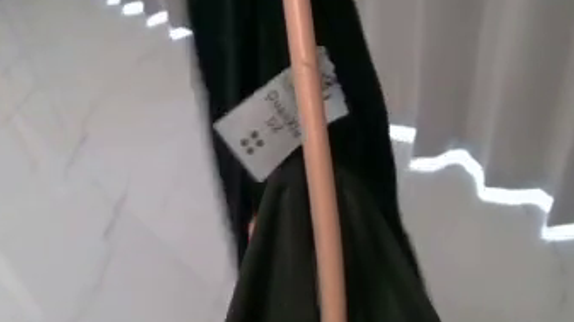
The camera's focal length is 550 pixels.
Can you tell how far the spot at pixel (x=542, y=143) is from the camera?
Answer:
The spot at pixel (x=542, y=143) sits about 51.0 inches away.
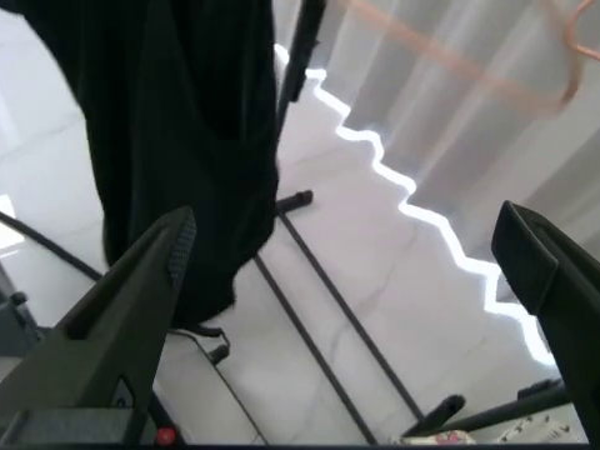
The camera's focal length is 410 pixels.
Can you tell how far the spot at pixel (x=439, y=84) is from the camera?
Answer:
The spot at pixel (x=439, y=84) sits about 48.0 inches away.
